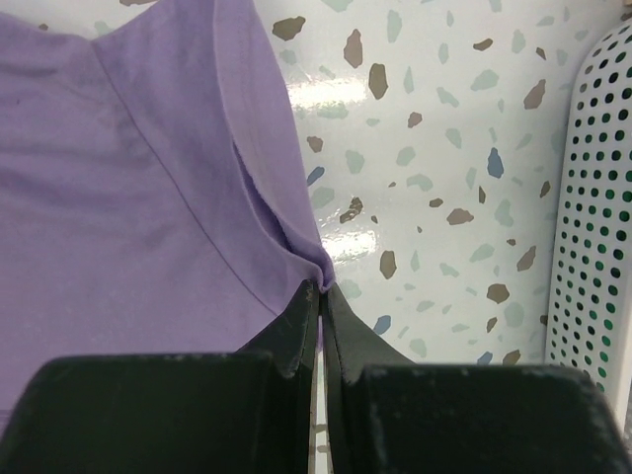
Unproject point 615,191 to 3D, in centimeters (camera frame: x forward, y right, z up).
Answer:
(22.9, 17.4, 3.1)

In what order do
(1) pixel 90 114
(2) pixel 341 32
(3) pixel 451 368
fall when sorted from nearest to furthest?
1. (3) pixel 451 368
2. (1) pixel 90 114
3. (2) pixel 341 32

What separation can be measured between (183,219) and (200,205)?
0.044 ft

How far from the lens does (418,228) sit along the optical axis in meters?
0.269

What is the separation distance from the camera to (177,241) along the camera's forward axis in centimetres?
22.6

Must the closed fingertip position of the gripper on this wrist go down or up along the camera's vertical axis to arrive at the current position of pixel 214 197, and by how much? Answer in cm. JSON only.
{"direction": "up", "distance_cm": 4.4}

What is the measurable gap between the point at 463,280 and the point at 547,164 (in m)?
0.105

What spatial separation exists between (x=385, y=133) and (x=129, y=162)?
0.151 metres

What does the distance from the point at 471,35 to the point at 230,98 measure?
0.158 meters

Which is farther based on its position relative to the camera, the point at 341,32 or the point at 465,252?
the point at 465,252

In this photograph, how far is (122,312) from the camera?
22.8 centimetres

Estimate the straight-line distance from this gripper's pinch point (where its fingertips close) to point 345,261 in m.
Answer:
0.114

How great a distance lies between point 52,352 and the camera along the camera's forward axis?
225mm

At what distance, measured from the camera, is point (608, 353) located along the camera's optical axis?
0.797 ft

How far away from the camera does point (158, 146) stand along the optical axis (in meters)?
0.212

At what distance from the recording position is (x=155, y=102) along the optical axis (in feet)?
0.673

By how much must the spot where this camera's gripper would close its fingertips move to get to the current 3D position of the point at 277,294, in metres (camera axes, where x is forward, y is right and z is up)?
(0.093, -0.027, -0.014)

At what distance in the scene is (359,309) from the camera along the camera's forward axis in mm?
274

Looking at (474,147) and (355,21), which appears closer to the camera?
(355,21)

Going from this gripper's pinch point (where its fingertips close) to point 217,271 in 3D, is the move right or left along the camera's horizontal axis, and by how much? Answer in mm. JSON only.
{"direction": "left", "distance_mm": 63}

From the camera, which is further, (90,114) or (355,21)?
(355,21)

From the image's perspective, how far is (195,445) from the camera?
0.029m

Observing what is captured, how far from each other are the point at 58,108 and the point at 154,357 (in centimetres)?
21.6

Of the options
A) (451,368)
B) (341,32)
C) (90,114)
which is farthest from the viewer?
(341,32)

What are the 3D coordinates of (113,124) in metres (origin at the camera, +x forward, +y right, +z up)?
(0.203, -0.111, 0.062)

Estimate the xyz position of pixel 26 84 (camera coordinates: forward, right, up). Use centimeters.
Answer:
(19.0, -14.8, 7.9)
